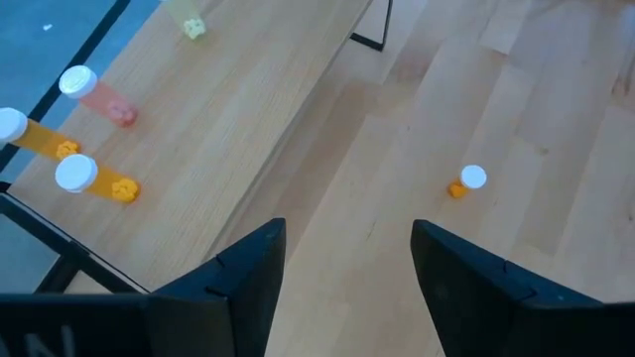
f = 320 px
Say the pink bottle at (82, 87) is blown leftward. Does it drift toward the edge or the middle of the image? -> The edge
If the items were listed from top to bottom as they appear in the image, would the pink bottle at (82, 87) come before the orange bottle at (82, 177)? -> Yes
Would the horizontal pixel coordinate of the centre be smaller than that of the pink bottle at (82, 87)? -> No
